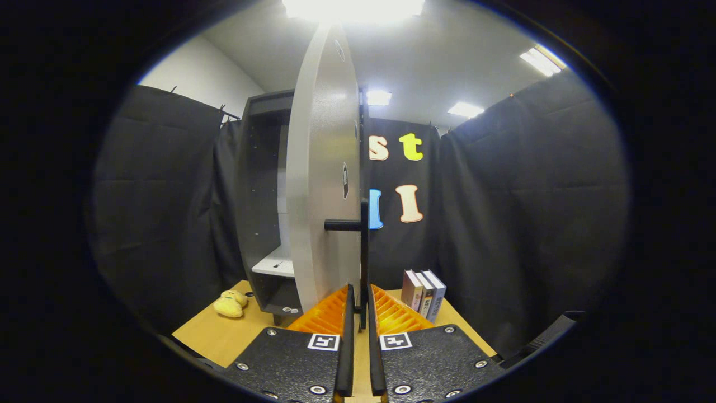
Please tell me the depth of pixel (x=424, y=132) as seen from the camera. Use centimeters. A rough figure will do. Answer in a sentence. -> The depth of pixel (x=424, y=132) is 158cm.
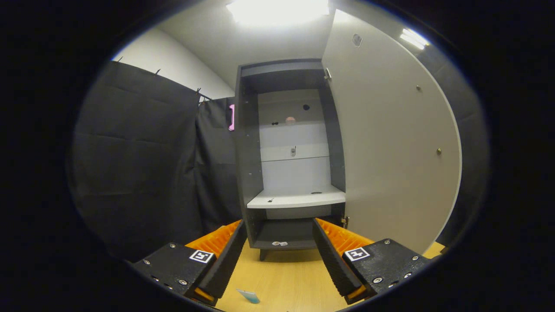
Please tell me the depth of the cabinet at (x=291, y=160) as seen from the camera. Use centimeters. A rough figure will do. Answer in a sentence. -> The depth of the cabinet at (x=291, y=160) is 70cm.
